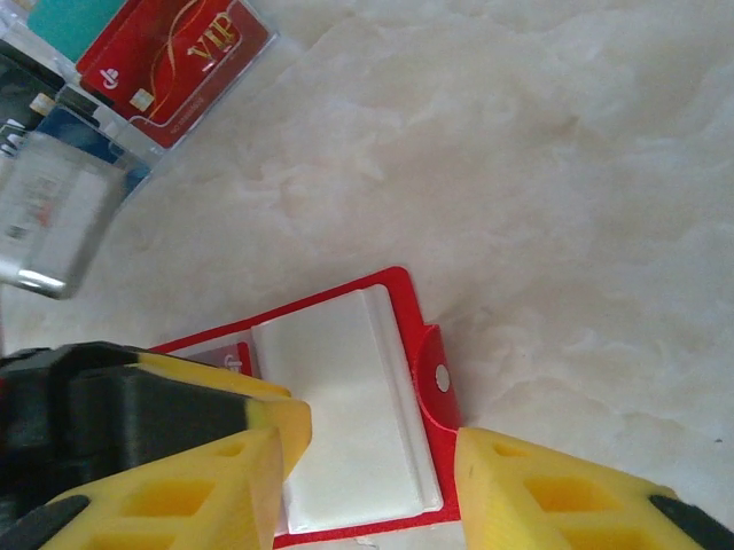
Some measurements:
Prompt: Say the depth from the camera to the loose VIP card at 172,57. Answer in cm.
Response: It's 24.0 cm away.

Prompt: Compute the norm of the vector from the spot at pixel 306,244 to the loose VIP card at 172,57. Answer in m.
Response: Around 0.127 m, point to point.

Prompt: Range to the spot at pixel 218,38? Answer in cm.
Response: Its depth is about 24.1 cm.

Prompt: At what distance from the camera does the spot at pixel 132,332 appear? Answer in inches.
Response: That's 10.4 in.

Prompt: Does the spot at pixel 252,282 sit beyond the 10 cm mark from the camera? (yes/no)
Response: Yes.

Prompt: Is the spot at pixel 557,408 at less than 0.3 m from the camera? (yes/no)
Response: Yes.

